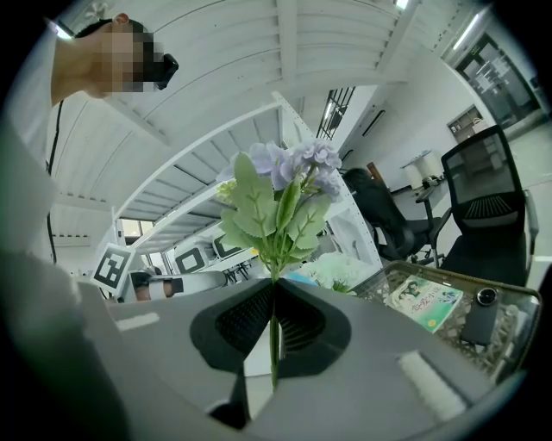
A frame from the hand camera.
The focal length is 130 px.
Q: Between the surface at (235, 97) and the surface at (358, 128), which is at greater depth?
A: surface at (358, 128)
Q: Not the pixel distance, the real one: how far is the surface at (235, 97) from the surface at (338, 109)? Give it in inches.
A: 137.9
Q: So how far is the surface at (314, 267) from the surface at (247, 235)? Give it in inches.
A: 11.0
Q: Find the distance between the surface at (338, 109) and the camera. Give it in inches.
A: 125.0
